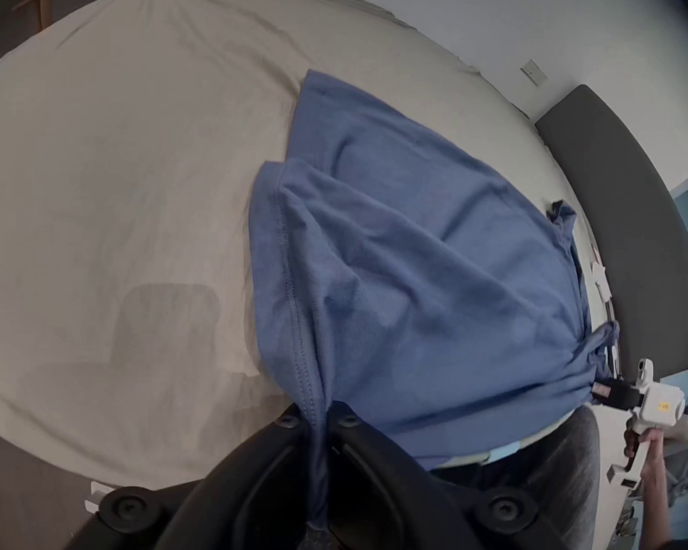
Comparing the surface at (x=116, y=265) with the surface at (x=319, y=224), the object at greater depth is the surface at (x=319, y=224).
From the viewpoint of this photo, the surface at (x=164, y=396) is 0.087 metres away.
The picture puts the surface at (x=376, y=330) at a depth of 0.123 metres.
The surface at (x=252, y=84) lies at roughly 0.179 metres from the camera.
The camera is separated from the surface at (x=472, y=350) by 0.157 metres.
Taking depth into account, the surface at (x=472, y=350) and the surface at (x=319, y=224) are 0.128 metres apart.
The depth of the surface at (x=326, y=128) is 0.177 metres.
